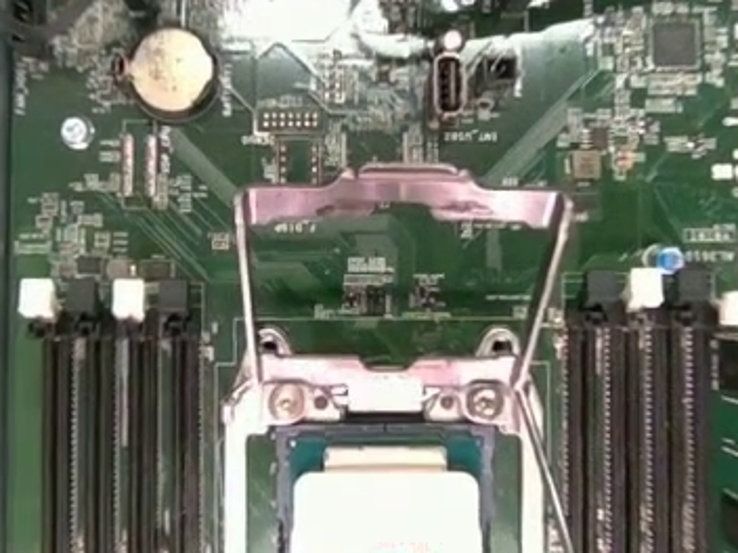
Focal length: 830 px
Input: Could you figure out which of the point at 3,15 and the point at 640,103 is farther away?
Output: The point at 640,103 is more distant.
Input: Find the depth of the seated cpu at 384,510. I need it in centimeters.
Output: 19.4 cm, roughly.
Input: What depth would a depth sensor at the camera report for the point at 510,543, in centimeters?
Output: I'd say 20.2 cm.
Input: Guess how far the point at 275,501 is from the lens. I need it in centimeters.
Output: Roughly 19.9 cm.
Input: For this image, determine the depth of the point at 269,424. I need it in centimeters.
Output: Depth: 19.7 cm.
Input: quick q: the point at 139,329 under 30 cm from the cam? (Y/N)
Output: Y
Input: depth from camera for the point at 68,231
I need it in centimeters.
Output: Close to 20.0 cm.
